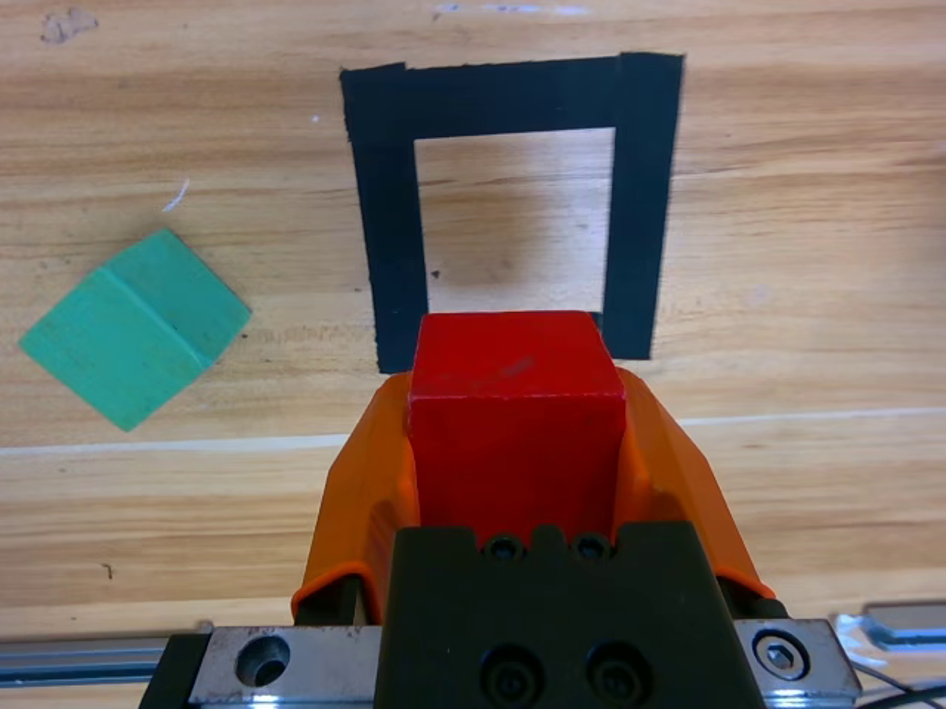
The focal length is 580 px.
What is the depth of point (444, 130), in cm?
18.0
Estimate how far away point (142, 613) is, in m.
0.279
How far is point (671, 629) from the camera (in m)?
0.066
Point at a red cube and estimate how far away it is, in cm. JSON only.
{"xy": [516, 415], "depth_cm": 10.7}
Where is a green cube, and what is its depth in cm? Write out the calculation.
Location: (135, 327)
Endpoints: (73, 391), (208, 266)
Apparent span = sqrt((208 - 73)^2 + (391 - 266)^2) = 184 px
Physical span: about 5.6 cm
Depth = focal length * physical span / apparent span = 580 * 5.6 / 184 = 17.7 cm
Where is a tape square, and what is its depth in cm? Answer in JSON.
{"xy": [382, 207], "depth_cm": 19.1}
